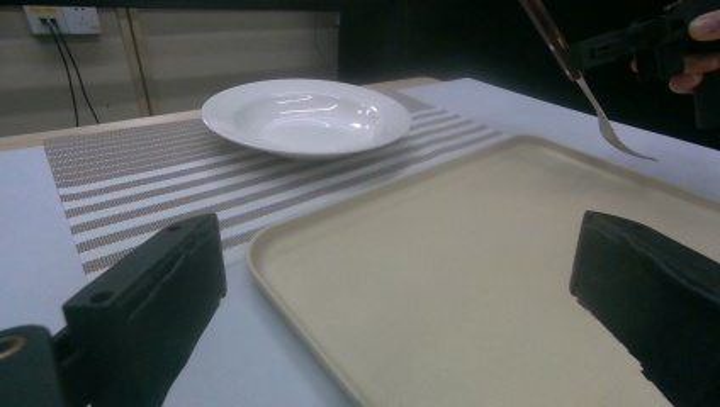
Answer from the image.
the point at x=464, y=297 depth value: 224 mm.
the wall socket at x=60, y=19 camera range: 1101 mm.
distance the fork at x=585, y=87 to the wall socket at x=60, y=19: 1420 mm.
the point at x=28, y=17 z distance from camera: 1055 mm.
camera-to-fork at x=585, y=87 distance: 333 mm.
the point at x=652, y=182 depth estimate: 362 mm.
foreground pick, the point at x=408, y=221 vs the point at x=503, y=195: The point at x=408, y=221.
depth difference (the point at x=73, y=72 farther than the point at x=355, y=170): 824 mm.
